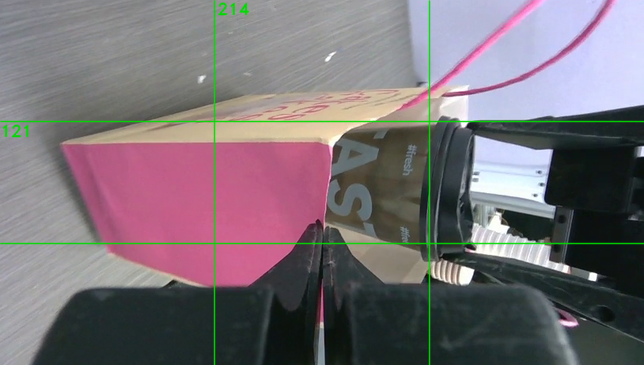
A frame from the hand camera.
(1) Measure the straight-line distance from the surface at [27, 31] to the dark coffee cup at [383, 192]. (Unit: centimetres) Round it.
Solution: 30
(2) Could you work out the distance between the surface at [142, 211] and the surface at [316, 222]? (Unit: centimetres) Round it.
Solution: 16
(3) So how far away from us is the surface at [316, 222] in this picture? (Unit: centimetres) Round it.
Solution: 14
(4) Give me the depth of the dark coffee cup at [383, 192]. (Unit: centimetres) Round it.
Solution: 20
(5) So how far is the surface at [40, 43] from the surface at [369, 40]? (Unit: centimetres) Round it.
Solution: 49
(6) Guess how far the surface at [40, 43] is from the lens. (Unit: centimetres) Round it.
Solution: 28
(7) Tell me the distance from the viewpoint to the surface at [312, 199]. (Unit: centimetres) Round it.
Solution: 14
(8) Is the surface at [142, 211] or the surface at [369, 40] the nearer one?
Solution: surface at [142, 211]
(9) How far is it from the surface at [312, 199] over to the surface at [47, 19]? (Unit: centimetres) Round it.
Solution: 29
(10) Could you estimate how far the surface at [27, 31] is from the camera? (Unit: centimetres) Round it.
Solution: 27
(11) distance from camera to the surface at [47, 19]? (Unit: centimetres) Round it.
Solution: 28
